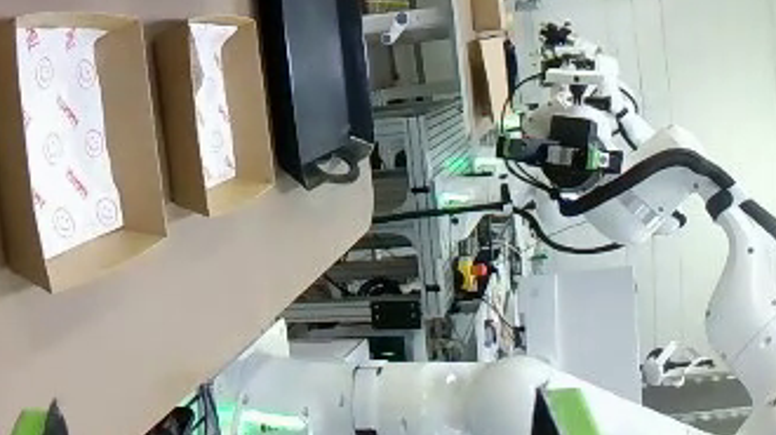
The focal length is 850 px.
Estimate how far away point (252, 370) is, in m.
1.01
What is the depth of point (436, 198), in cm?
251.8
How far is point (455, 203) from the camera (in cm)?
257.6
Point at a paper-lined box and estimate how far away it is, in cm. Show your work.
Pixel: (62, 71)
Edges: (59, 13), (89, 277)
Apparent span = √((89 − 59)² + (277 − 13)²) = 266 px
Actual span ≈ 15.6 cm
Distance = focal length × actual span ÷ apparent span = 850 × 15.6 ÷ 266 = 49.8 cm
